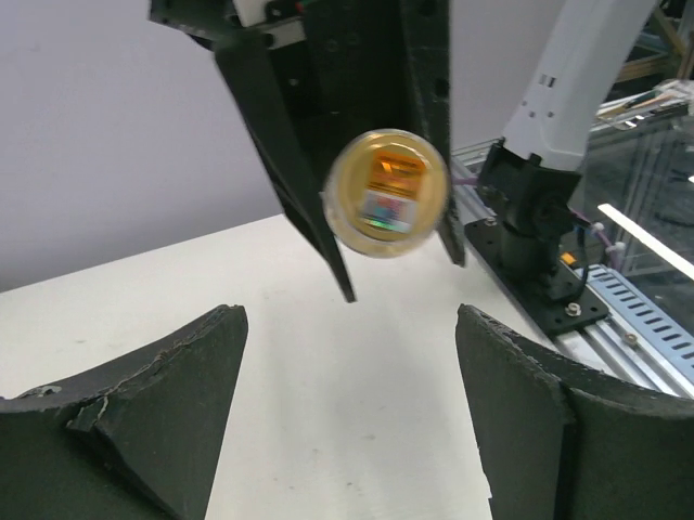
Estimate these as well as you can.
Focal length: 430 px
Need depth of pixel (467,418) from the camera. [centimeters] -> around 36.6 centimeters
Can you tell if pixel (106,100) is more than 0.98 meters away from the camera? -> no
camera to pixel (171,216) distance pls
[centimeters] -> around 68.3 centimeters
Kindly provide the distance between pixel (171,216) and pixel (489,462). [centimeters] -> around 66.8 centimeters
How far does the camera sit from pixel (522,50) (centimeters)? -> around 66.0 centimeters
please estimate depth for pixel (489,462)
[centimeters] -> around 11.1 centimeters
